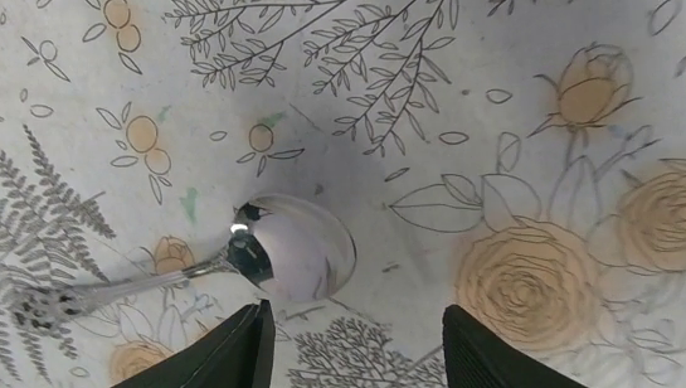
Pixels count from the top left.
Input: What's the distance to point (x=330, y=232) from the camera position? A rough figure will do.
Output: About 6in.
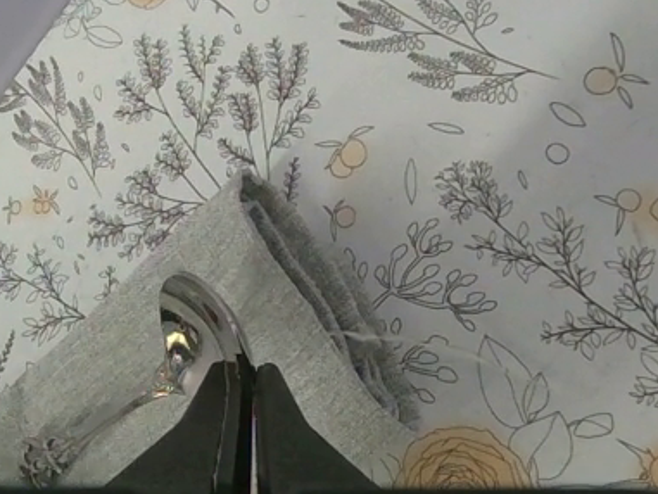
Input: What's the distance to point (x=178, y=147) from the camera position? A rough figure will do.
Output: About 10in.
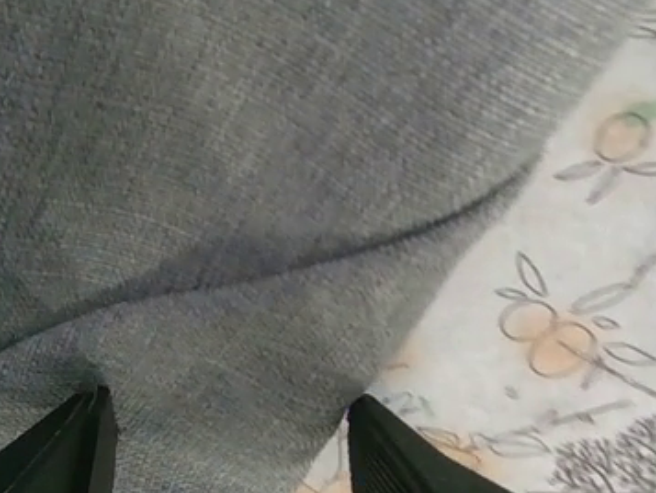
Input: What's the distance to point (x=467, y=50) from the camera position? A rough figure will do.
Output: About 5in.
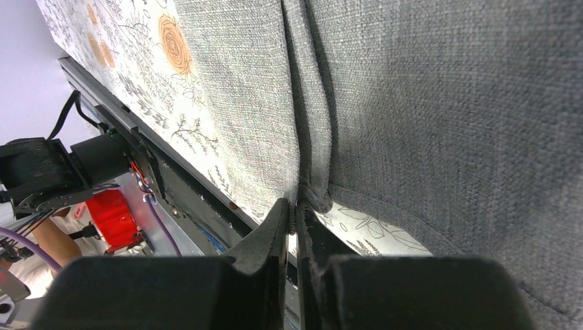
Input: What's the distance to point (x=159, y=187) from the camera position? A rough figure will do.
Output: About 15in.
